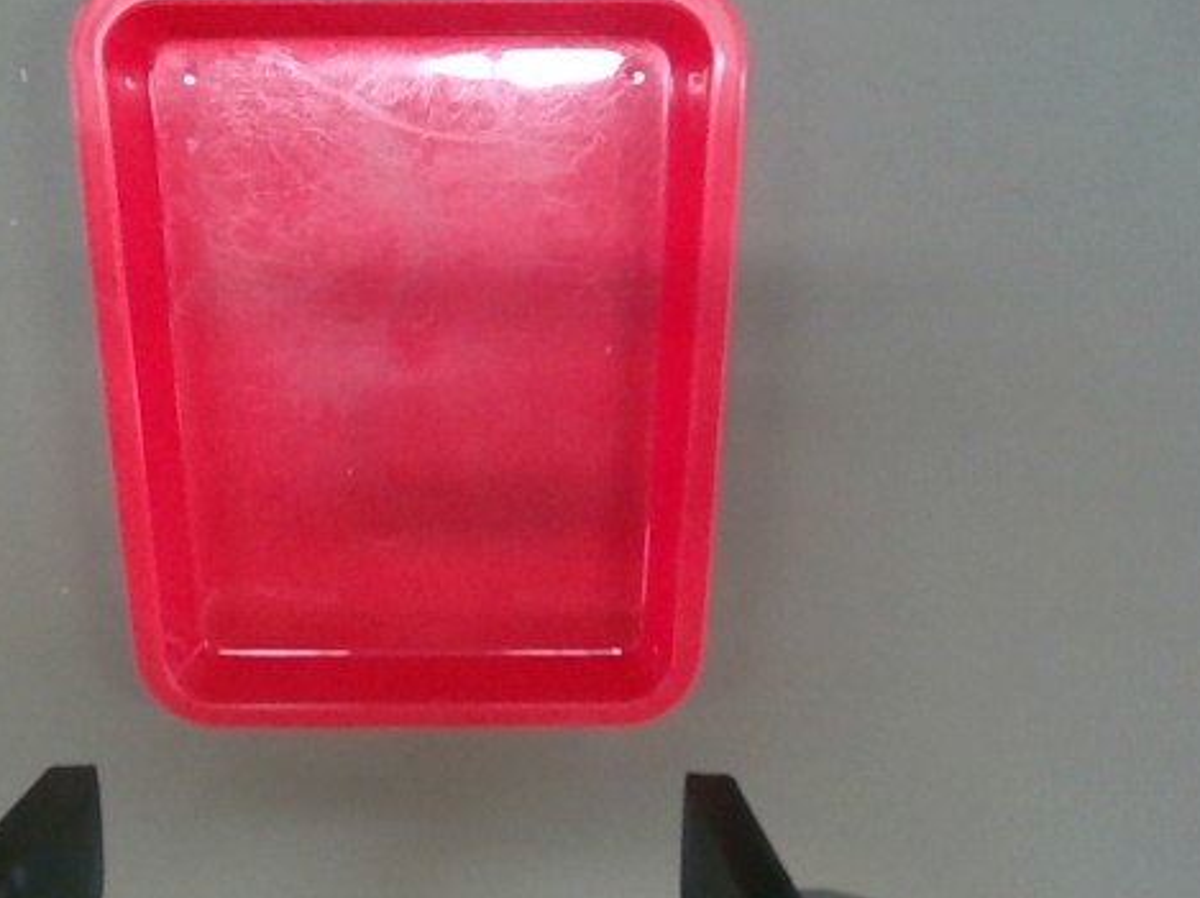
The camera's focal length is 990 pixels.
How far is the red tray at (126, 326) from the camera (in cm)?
41.8
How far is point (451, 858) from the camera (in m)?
0.528
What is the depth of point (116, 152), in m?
0.396
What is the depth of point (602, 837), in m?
0.524
